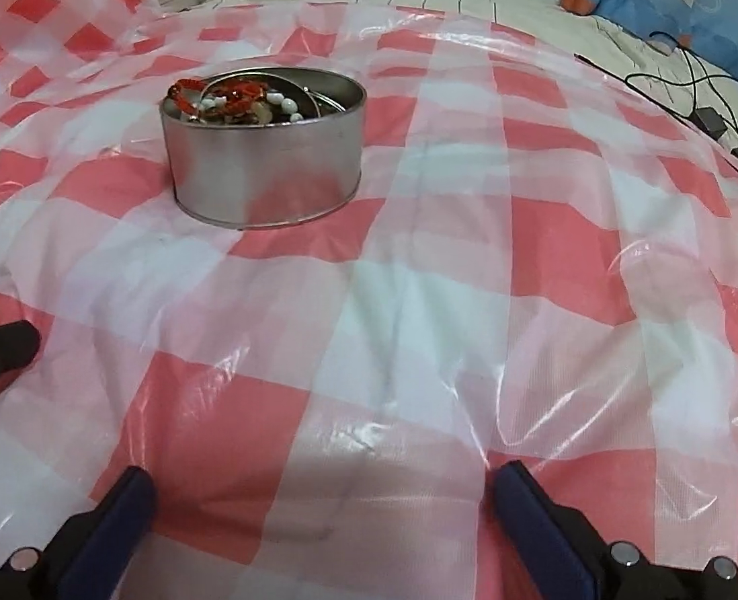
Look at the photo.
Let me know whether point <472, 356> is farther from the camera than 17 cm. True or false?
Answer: false
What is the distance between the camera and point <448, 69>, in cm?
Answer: Depth: 32 cm.
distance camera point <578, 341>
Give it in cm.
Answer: 13 cm or so.
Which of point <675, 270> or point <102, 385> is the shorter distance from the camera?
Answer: That's point <102, 385>.
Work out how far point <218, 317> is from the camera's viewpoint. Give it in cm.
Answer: Approximately 13 cm.
